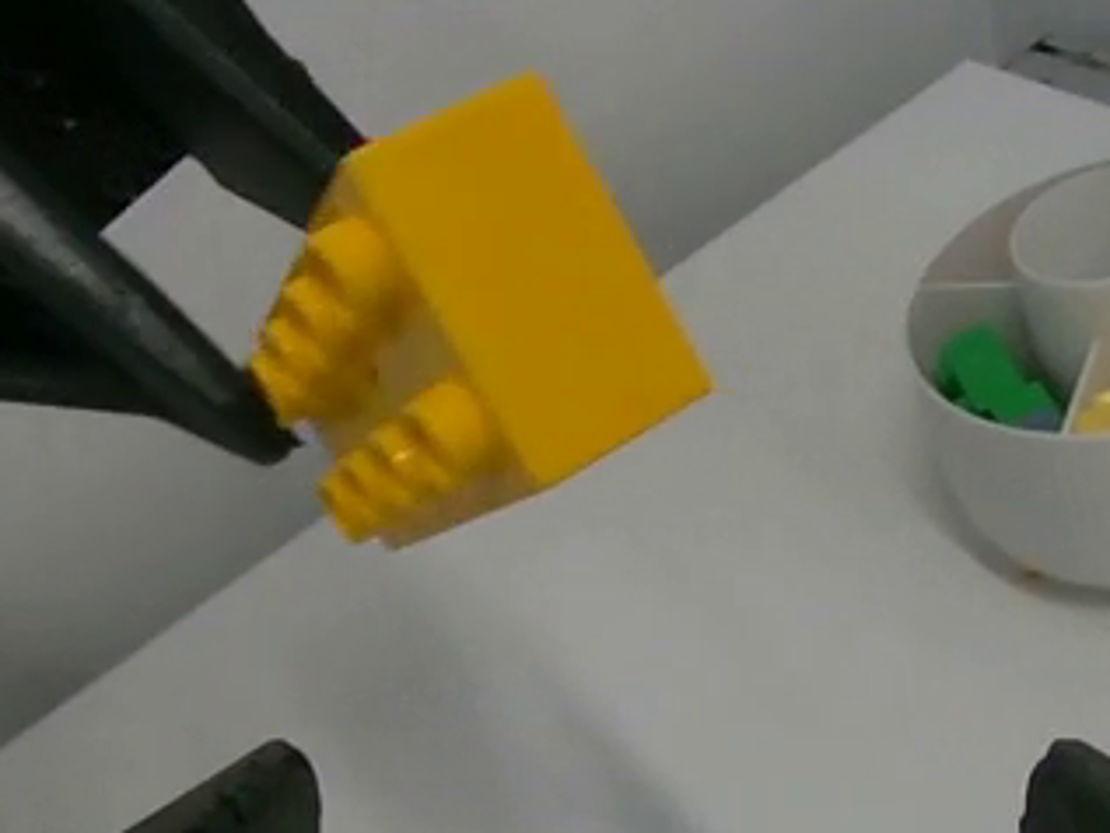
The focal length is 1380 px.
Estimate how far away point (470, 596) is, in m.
0.62
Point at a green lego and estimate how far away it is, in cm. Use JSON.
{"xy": [978, 372], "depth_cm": 46.7}
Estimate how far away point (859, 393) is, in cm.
61.3
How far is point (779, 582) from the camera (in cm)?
55.5
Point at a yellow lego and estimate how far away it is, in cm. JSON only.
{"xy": [474, 337], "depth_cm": 11.0}
